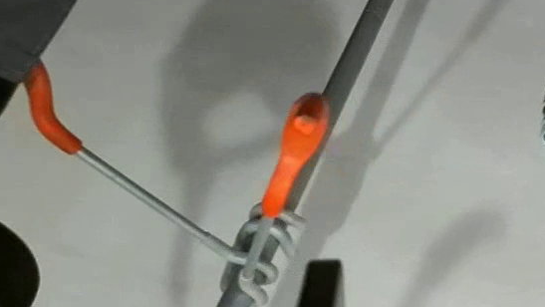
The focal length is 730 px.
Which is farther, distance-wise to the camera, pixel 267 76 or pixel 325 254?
pixel 267 76

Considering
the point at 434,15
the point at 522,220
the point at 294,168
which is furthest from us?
the point at 434,15

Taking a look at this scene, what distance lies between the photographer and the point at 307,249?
87.8 centimetres

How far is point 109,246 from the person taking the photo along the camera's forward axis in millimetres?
929

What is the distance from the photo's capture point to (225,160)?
0.992 meters

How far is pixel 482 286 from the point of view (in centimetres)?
80.3

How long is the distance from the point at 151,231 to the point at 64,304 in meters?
0.128

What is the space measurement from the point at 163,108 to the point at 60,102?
0.492 feet

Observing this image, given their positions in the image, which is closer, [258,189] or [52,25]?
[52,25]

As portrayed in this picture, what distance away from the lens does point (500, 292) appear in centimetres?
79.5

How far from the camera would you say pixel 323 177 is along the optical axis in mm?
946

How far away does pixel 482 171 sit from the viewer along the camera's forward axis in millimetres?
906

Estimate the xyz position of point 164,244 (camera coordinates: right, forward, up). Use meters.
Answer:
(-0.127, 0.918, -0.112)

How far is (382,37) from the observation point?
1099mm

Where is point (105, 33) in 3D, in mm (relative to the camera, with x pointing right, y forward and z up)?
(-246, 1199, 179)

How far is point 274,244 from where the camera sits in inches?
27.89

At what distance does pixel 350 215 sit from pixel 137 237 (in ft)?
0.850

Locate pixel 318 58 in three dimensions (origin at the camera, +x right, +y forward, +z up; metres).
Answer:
(0.069, 1.093, 0.139)

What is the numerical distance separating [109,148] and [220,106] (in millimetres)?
157

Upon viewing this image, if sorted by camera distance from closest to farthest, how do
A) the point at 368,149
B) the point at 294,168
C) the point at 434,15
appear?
1. the point at 294,168
2. the point at 368,149
3. the point at 434,15

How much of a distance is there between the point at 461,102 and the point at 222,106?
0.333 meters

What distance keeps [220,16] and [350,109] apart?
0.951 ft
